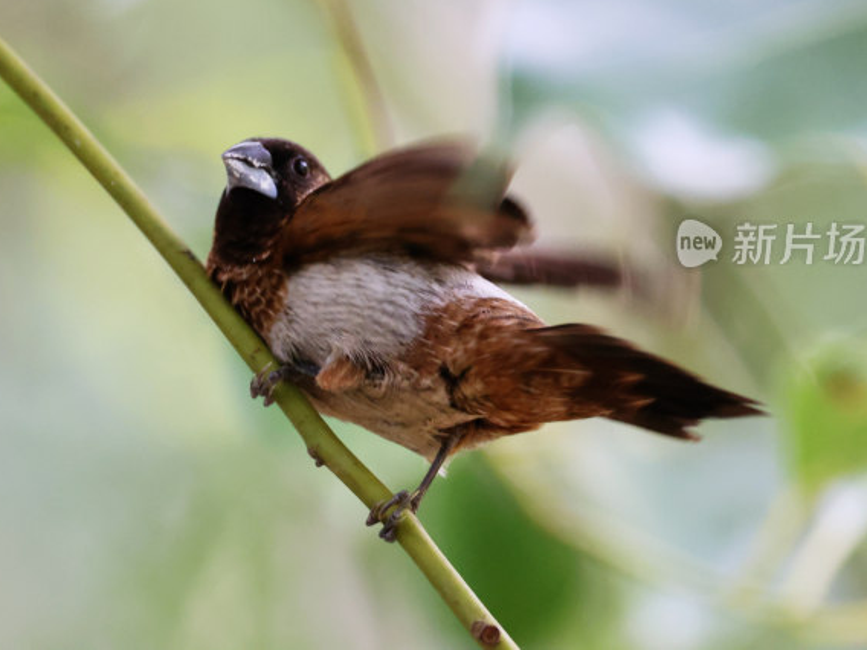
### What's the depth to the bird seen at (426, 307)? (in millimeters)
336 mm

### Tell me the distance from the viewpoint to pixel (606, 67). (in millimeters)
333 mm

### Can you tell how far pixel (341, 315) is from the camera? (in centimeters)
33.6 cm

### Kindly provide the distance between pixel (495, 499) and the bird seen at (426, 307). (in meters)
0.097 m

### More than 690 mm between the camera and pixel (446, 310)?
Nope

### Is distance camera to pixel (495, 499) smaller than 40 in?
Yep

